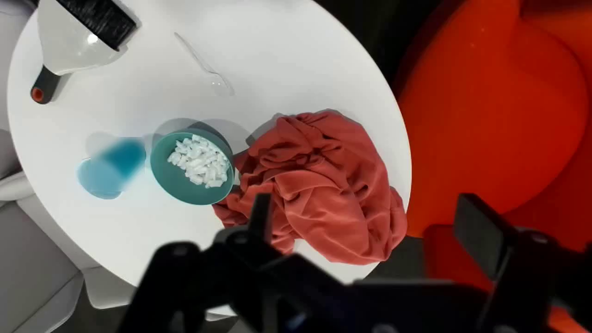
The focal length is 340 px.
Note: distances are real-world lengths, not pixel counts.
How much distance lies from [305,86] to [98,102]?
434 millimetres

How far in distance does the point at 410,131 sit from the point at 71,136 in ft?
2.806

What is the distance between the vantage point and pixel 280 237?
74.4 cm

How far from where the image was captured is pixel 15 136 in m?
0.775

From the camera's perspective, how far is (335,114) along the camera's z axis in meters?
0.653

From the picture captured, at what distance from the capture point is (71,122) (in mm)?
740

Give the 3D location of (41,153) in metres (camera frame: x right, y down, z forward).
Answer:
(-0.598, -0.034, 0.793)

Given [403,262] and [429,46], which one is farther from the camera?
[403,262]

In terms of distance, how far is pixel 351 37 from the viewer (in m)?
0.582

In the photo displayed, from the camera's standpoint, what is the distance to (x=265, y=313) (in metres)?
0.098

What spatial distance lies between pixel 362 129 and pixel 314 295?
603mm

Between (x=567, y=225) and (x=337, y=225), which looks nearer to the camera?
(x=337, y=225)

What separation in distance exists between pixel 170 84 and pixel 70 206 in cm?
47.1

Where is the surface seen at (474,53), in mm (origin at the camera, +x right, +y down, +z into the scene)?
(440, -285, 846)

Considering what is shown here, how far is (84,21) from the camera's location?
600 millimetres

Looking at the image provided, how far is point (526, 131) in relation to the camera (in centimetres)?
91.7

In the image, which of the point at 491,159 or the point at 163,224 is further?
the point at 491,159

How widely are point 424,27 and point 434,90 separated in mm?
287

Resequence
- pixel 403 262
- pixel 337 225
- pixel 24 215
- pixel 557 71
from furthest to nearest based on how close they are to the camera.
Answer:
pixel 403 262 > pixel 24 215 > pixel 557 71 > pixel 337 225

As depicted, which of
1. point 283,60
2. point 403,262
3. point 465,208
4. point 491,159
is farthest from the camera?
point 403,262

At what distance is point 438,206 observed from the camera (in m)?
1.077

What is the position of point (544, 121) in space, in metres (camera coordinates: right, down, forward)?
(0.653, -0.123, 0.901)

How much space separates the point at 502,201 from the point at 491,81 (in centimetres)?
38.2
